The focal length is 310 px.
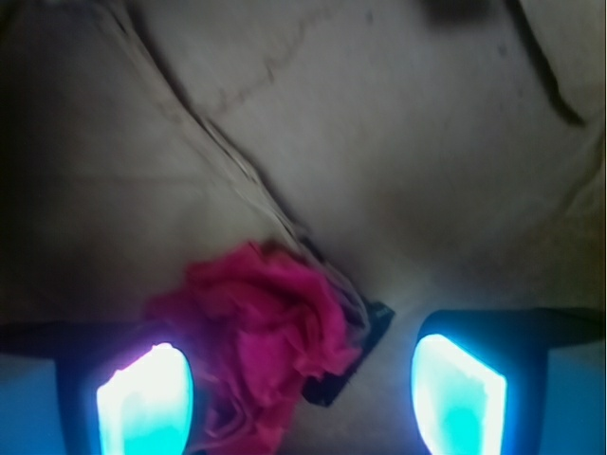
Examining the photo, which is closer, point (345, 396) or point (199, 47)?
point (199, 47)

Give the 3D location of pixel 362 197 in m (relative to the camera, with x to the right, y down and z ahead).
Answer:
(0.025, -0.011, 0.105)

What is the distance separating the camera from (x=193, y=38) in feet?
0.304

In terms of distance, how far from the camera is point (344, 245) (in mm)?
110

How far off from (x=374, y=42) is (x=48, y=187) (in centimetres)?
12.1

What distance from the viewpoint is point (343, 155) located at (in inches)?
3.99

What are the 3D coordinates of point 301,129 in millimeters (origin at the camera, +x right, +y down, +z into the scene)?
(4, -33, 99)

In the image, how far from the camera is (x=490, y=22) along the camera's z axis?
87 mm

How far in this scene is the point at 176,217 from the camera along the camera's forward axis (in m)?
0.109

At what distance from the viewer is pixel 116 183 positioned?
106 millimetres

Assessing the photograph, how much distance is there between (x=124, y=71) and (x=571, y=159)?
0.493ft

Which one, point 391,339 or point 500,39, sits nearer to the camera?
point 500,39

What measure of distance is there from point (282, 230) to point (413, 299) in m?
0.055

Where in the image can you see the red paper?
(262,327)

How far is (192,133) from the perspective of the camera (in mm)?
100

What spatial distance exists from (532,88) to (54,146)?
16.1 centimetres

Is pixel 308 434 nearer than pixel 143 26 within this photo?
No

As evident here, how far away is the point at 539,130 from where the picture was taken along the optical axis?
0.095 m
